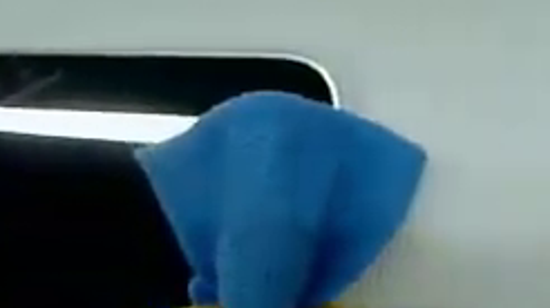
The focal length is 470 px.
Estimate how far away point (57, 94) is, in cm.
16.9
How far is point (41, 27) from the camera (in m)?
0.185
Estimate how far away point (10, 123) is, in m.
0.173
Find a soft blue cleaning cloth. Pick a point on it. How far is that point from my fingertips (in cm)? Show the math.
Where the fingertips would meet: at (280, 289), depth ≈ 12.8 cm
Soft blue cleaning cloth: at (287, 188), depth ≈ 10.2 cm
Ahead = object depth - fingertip depth = 10.2 - 12.8 = -2.6 cm
Right of the fingertips ≈ -0.1 cm
Down from the fingertips ≈ -3.6 cm
Total distance = sqrt(ahead^2 + right^2 + down^2) = sqrt((-2.6)^2 + (-0.1)^2 + (-3.6)^2) = 4.4 cm
